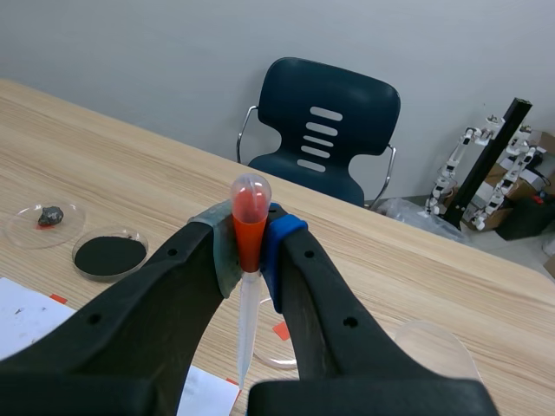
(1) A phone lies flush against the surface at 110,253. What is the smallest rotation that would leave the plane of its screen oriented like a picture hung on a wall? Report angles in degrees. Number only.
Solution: 87
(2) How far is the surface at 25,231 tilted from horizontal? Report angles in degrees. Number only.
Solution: 0
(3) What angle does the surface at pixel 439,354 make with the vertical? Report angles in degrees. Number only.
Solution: 87
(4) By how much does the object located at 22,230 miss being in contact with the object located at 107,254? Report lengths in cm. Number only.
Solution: 1.4
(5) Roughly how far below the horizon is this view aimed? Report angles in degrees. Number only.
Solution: 39
